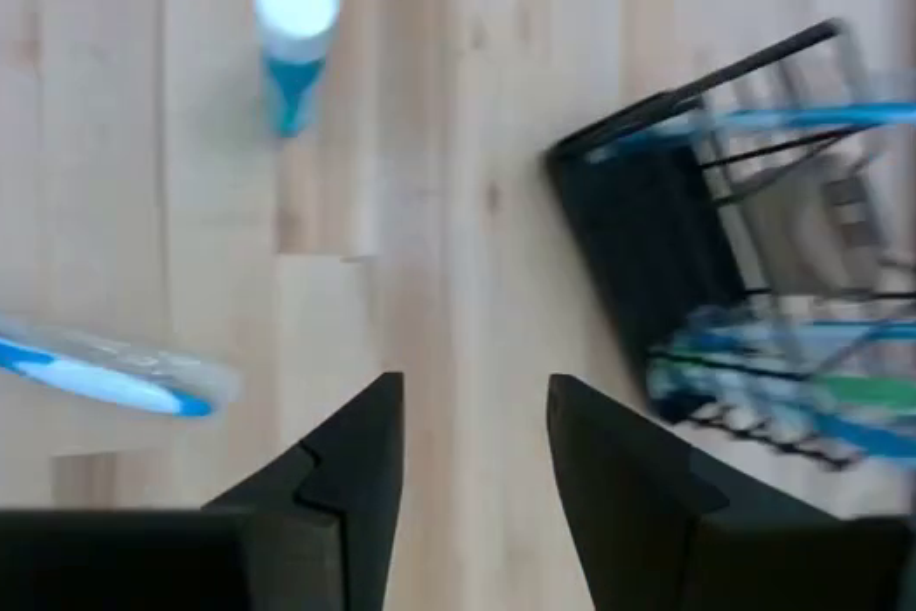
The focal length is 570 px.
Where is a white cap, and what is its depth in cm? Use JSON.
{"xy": [296, 47], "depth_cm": 16.6}
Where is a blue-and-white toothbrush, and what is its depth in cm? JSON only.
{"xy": [80, 376], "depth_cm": 21.6}
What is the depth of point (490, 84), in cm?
27.1
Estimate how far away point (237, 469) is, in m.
0.241
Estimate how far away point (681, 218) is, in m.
0.291
